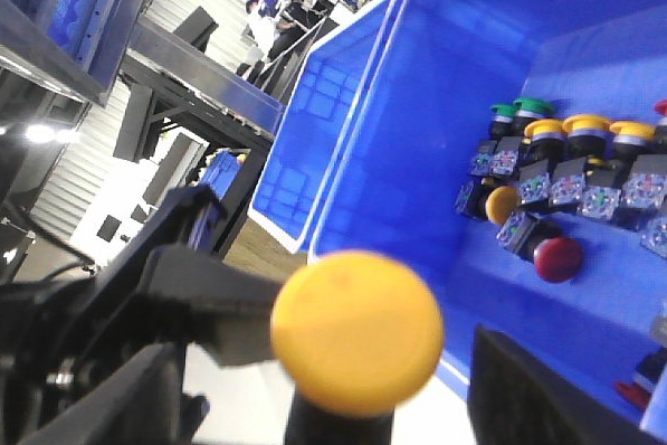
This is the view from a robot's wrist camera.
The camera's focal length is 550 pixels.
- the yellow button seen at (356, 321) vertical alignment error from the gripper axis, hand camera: Up by 0.4 inches
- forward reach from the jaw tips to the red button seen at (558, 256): 11.5 inches
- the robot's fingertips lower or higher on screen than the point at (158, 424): Higher
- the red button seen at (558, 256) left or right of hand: Right
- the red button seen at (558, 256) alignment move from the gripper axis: Right by 7.4 inches and down by 3.9 inches
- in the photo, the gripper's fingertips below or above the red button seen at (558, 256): Below
